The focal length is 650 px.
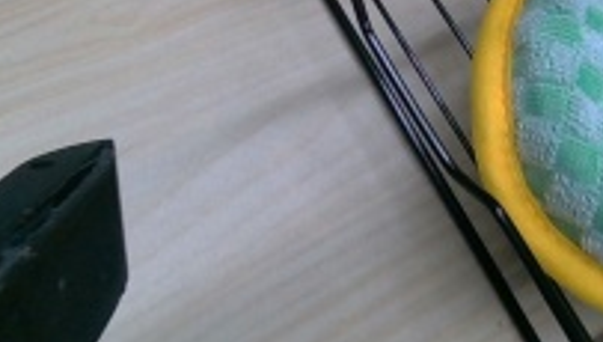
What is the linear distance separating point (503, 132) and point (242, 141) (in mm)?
87

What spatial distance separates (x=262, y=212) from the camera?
0.205 metres

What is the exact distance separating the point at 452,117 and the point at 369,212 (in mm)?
48

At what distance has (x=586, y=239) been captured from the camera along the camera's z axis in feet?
0.507

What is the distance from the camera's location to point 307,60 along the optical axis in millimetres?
228

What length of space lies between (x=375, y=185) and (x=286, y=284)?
4.3 centimetres

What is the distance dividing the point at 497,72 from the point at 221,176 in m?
0.092

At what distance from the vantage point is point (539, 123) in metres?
0.159

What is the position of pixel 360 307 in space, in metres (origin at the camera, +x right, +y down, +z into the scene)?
(0.018, 0.041, 0.196)

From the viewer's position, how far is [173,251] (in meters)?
0.198

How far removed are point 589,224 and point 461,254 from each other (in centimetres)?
5.7

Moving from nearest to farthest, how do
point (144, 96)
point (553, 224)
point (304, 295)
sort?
point (553, 224) < point (304, 295) < point (144, 96)

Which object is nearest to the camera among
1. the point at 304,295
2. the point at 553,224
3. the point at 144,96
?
the point at 553,224

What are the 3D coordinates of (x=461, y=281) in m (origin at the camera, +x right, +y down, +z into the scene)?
(0.051, 0.034, 0.201)

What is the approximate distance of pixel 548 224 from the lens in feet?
0.526

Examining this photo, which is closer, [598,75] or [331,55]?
[598,75]

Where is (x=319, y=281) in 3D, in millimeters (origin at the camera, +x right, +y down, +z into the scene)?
(6, 33, 198)

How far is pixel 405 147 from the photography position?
218 millimetres

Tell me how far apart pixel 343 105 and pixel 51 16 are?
10.4cm

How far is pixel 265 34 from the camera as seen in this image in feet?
0.757

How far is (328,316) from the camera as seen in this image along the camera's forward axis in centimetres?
19.4

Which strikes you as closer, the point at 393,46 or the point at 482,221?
the point at 482,221

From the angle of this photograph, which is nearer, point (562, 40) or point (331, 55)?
point (562, 40)
